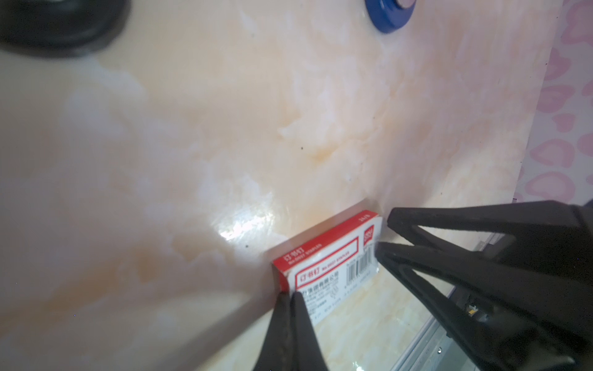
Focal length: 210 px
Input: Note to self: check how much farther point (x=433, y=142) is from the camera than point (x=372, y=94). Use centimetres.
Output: 5.6
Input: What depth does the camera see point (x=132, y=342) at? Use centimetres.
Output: 6.7
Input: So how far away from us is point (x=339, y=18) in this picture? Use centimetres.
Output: 9.0
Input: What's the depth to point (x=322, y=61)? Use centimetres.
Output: 8.9
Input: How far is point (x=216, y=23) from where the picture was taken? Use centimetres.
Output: 6.4
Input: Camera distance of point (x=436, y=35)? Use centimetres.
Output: 14.0
